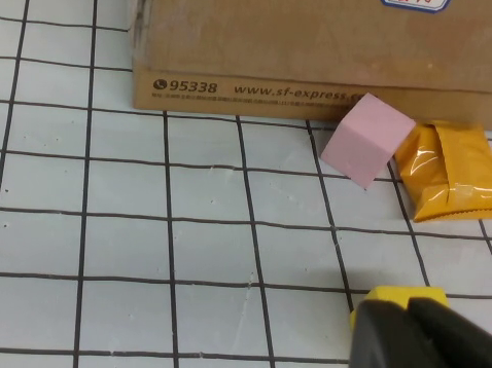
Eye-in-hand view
Q1. If I want to set a napkin beside the pink cube seen at (366, 138) on the side away from the yellow snack packet seen at (443, 158), which side of the pink cube seen at (366, 138) is that in the image, left or right?
A1. left

Q2. Would tapping the pink cube seen at (366, 138) from the left move it closer to the middle of the image?
A2. no

